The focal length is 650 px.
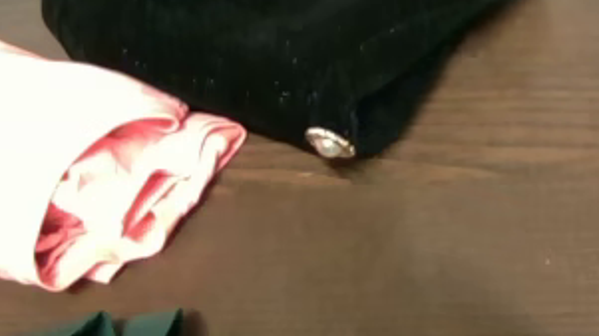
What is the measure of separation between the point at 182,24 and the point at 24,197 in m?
0.119

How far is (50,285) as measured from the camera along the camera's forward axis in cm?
29.8

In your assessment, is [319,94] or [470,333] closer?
[470,333]

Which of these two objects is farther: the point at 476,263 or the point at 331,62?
the point at 331,62

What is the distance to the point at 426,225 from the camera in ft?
0.971

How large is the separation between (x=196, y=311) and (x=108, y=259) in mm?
48

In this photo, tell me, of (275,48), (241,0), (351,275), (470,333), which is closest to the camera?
(470,333)

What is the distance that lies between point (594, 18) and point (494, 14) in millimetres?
64

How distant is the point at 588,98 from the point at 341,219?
154 millimetres

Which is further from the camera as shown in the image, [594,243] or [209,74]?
[209,74]

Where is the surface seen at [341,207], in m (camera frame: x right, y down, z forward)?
(0.021, 0.019, 0.315)

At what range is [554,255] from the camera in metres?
0.269

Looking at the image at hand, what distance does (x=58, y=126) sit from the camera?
322 mm

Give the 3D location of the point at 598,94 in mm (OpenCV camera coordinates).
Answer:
(166, -41, 338)

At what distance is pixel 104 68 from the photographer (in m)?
0.384

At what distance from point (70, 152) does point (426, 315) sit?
0.173 metres

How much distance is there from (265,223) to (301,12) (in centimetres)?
11.2

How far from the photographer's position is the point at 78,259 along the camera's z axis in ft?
0.991

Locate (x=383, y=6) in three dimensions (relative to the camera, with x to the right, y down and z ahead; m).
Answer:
(0.044, -0.084, 0.333)

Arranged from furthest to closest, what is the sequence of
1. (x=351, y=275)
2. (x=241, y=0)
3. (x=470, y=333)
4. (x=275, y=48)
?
(x=241, y=0) > (x=275, y=48) > (x=351, y=275) > (x=470, y=333)

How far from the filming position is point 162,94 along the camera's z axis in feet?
1.194

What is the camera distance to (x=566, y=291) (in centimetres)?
25.5

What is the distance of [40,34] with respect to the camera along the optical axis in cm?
49.3
